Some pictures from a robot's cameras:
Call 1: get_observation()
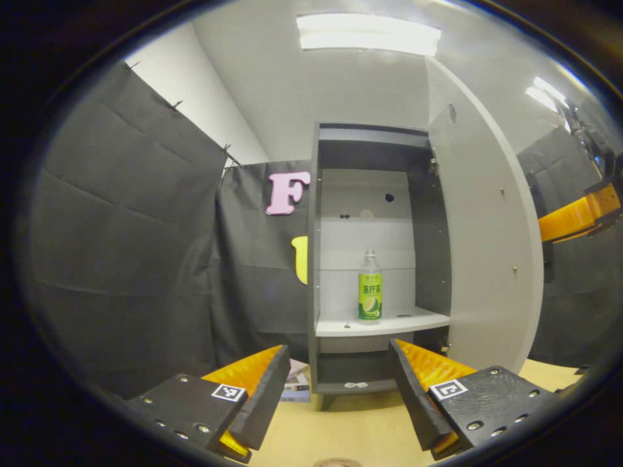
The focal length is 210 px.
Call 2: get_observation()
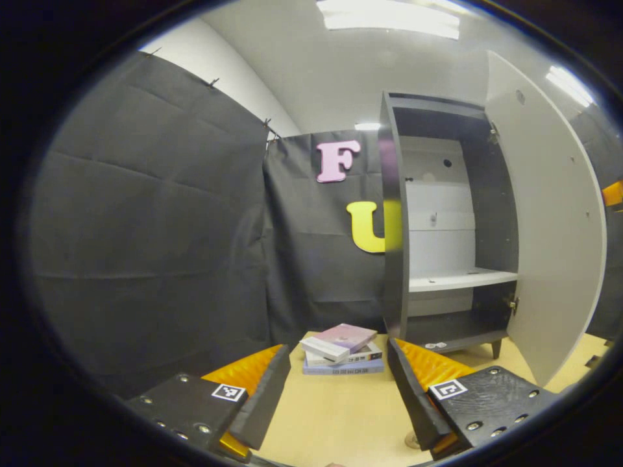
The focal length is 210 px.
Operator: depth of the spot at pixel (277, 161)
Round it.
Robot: 135 cm
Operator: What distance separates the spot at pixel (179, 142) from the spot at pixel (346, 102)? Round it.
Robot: 261 cm
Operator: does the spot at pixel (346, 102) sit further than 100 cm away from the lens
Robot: yes
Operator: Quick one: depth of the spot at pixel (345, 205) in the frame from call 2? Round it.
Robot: 117 cm
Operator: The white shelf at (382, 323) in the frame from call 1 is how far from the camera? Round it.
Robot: 49 cm
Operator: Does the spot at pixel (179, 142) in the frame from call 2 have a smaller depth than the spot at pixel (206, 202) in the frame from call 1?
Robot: yes
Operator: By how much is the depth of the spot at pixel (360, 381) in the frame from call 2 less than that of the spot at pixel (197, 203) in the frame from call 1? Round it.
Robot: 66 cm
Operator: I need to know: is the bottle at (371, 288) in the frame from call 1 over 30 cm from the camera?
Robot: yes
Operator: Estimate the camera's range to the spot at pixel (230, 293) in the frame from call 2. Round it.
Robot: 91 cm
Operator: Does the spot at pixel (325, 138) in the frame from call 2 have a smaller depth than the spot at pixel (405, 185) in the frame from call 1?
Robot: no
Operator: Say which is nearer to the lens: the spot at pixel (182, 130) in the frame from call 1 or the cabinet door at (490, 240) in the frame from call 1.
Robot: the cabinet door at (490, 240) in the frame from call 1
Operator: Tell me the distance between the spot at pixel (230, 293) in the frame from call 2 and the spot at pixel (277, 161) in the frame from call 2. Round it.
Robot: 101 cm
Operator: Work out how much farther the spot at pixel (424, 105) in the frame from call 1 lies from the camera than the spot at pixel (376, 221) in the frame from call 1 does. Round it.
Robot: 110 cm
